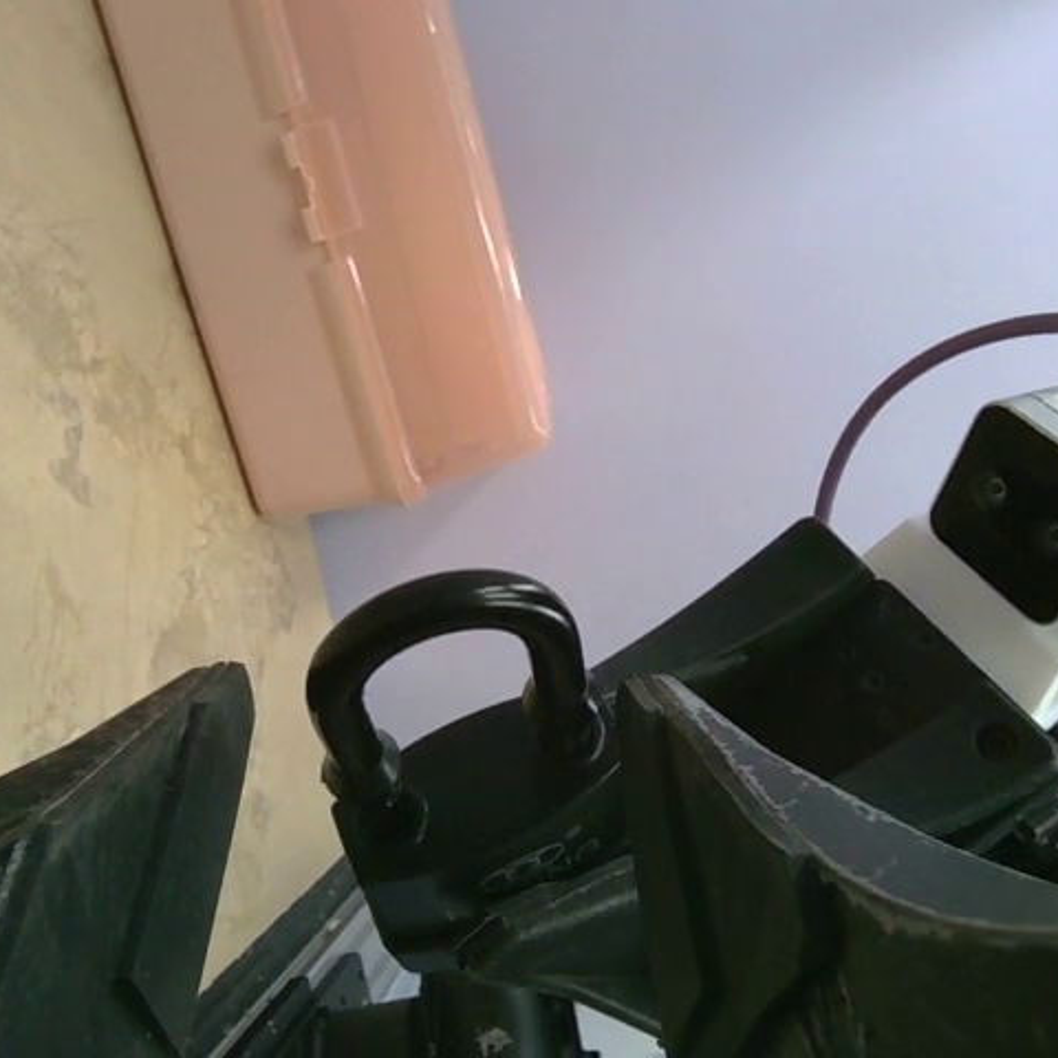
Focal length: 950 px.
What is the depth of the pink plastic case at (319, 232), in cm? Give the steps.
Real size ~ 21.3 cm
Edge pixels: (180, 273), (494, 181)
Size in the image = sqrt((494 - 180)**2 + (273 - 181)**2) = 327 px
Distance from the camera = focal length * real size / size in the image = 950 * 21.3 / 327 = 61.9 cm
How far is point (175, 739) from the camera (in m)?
0.111
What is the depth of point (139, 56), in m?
0.594
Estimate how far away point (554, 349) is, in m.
0.825
